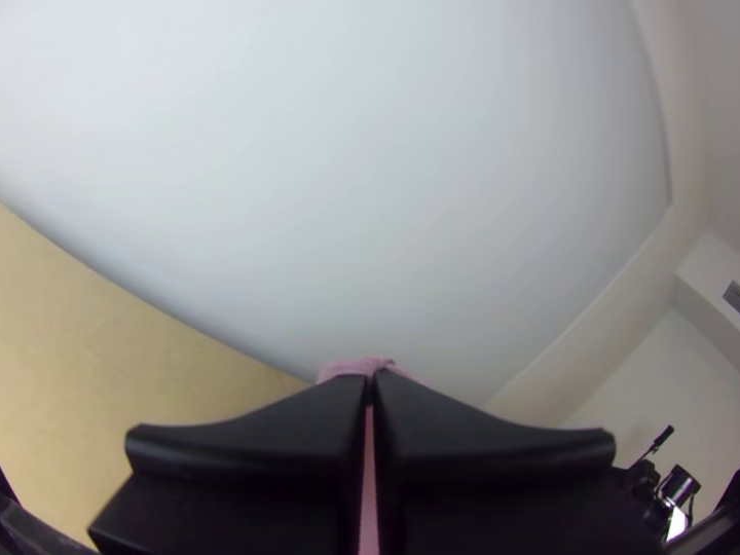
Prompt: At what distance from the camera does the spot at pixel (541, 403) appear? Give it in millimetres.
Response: Somewhere near 1432 mm.

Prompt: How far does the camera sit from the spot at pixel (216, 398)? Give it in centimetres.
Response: The camera is 43.9 cm from the spot at pixel (216, 398).

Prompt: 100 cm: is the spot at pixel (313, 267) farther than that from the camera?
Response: No

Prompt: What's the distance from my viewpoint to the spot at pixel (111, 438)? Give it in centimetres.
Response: Looks like 26.1 cm.

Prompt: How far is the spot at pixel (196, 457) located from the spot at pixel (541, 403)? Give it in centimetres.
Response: They're about 170.9 cm apart.

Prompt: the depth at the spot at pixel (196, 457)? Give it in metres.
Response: The spot at pixel (196, 457) sits about 0.036 m away.

